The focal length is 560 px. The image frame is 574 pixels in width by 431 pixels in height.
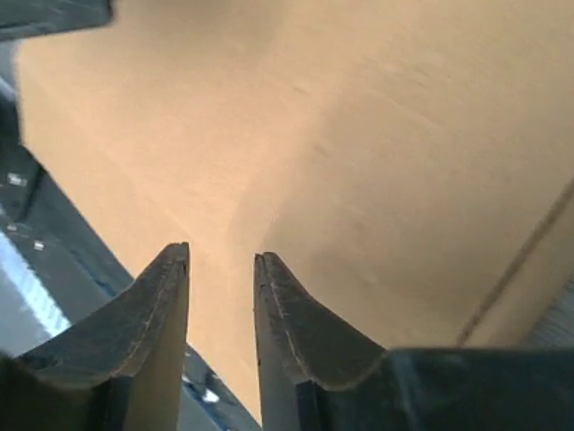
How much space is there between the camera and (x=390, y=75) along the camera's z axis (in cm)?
15.7

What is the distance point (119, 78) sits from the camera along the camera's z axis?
23.2 centimetres

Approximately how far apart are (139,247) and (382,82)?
0.125 m

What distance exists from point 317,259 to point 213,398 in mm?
149

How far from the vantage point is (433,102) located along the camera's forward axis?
0.151 m

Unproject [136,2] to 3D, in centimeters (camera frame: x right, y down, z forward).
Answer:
(-6.3, -8.9, 22.5)

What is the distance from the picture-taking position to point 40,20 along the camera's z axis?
13.0 centimetres

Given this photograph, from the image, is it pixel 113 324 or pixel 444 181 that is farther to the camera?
pixel 444 181

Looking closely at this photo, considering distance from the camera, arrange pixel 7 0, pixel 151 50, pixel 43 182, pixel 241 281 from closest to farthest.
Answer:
pixel 7 0
pixel 241 281
pixel 151 50
pixel 43 182

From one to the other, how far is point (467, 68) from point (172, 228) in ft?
0.400

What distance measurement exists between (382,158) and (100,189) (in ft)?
0.465

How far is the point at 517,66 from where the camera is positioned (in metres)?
0.138

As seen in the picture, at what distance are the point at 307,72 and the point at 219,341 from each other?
0.326 feet

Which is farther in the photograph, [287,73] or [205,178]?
[205,178]

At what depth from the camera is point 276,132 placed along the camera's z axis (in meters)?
0.181

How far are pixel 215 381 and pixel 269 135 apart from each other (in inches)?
6.20

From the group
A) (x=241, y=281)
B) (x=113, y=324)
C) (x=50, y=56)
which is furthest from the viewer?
(x=50, y=56)

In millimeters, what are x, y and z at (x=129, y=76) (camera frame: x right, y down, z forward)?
(-66, -58, 228)

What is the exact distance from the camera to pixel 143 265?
0.755ft

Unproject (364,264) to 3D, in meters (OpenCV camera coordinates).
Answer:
(0.022, 0.014, 0.165)

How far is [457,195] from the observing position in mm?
148

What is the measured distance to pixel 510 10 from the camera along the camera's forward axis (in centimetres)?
13.9

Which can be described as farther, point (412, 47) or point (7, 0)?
point (412, 47)
